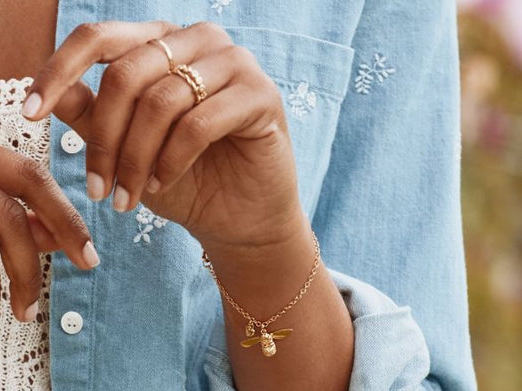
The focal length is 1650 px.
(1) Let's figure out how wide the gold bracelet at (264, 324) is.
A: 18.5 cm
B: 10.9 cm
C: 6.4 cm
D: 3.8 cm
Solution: C
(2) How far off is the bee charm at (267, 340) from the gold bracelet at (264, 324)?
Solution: 0.8 cm
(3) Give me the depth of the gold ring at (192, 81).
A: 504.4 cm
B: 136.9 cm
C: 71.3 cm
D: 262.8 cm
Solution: C
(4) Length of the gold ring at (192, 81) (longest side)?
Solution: 1.8 cm
